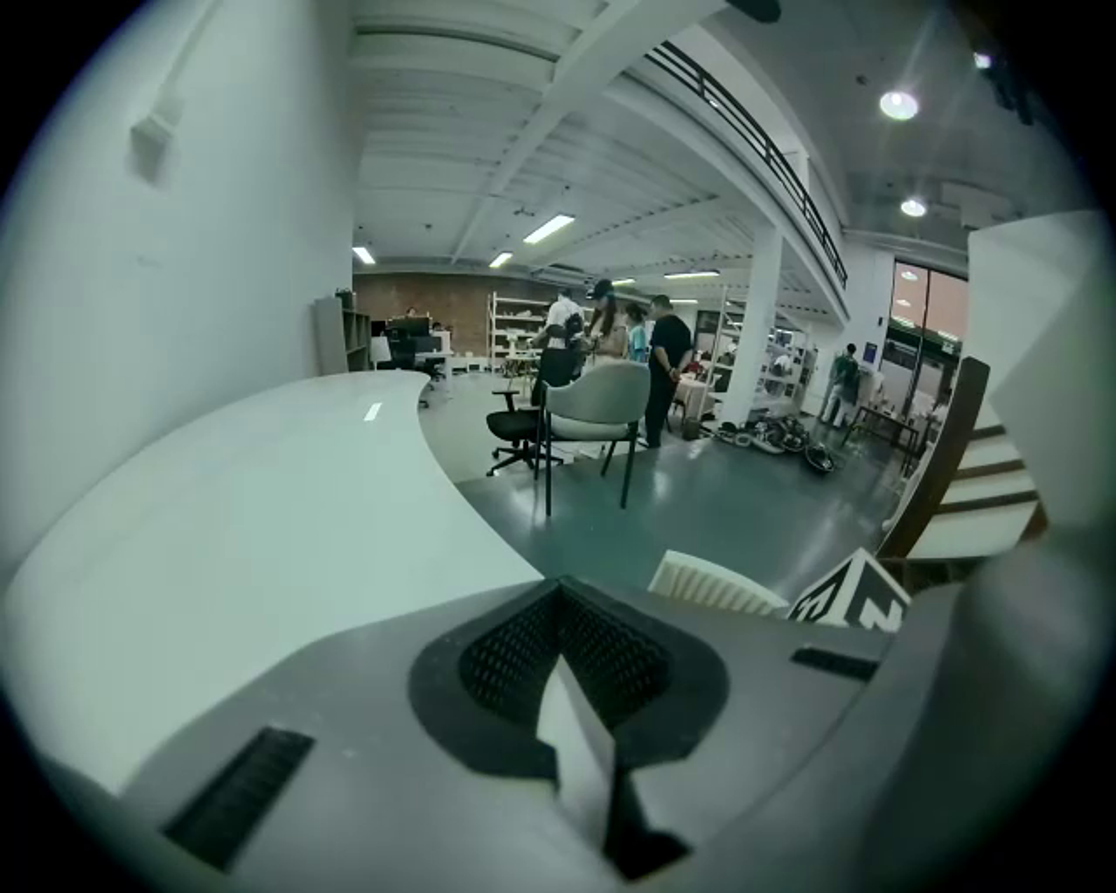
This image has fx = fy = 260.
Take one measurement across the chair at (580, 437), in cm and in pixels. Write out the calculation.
Physical size ≈ 48.9 cm
Endpoints: (544, 437), (637, 437)
Size in pixels = 637 - 544 = 93 px
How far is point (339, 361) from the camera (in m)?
1.033
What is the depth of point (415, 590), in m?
0.116
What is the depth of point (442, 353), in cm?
373.6
